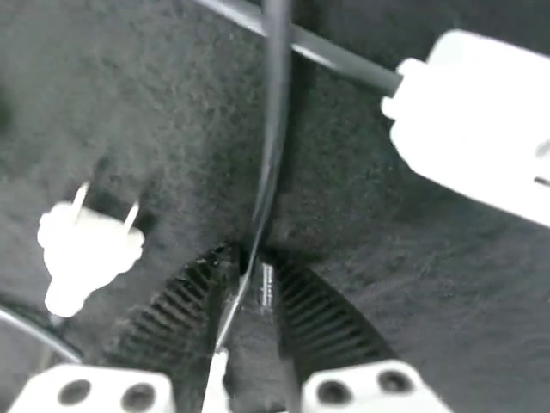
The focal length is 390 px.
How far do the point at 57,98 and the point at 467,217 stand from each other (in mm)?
115

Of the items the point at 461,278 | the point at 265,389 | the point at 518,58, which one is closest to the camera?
the point at 518,58

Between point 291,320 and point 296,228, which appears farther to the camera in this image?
point 296,228

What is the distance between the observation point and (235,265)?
0.112 metres

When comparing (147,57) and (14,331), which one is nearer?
(147,57)

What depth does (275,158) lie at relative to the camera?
0.104 m

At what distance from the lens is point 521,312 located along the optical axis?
0.452 feet

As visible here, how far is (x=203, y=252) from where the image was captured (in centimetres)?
12.3

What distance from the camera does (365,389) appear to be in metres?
0.073

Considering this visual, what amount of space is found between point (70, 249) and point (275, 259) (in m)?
0.059

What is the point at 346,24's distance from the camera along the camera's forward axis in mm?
86

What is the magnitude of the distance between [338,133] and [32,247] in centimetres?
9.8

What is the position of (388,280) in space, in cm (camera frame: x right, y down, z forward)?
(3.9, 2.7, 12.9)

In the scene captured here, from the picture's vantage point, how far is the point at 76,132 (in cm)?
10.0

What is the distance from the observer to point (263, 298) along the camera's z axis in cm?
13.0

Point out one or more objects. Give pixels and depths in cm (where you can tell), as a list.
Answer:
- white two-prong plug [84,245]: 11.1 cm
- white socket block [481,129]: 8.5 cm
- thin black cable [273,129]

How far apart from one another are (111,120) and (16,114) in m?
0.023

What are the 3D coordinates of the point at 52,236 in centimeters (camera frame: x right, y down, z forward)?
(-6.1, 1.0, 11.0)
